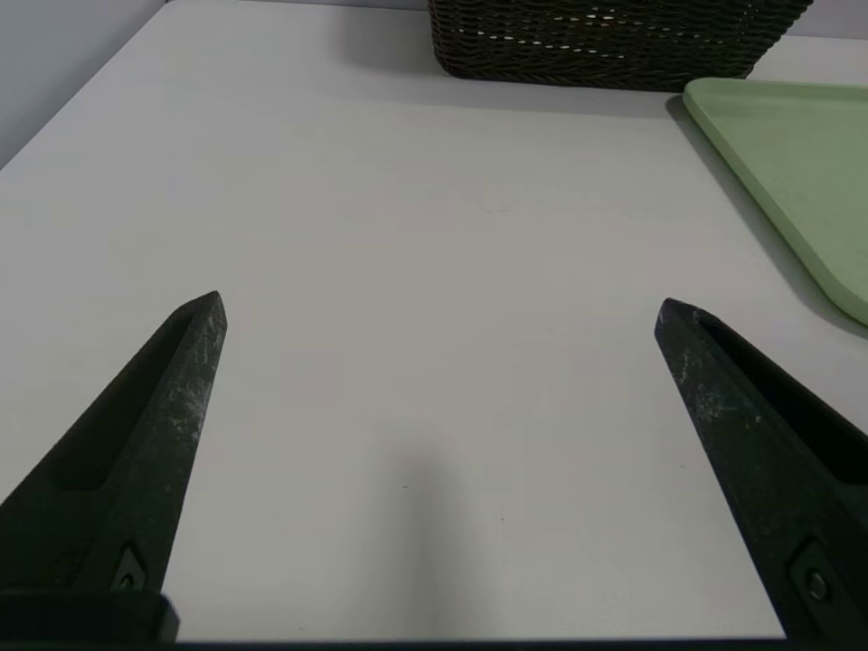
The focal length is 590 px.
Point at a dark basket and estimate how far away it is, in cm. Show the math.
Pixel: (611, 43)
Edge pixels: (434, 46), (770, 46)
Span in the image = 770 - 434 = 336 px
Real span ≈ 23.5 cm
Depth = focal length · real span / span in the image = 590 · 23.5 / 336 = 41.3 cm
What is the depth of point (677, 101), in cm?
42.6
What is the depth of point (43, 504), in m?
0.070
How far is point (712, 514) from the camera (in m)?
0.190
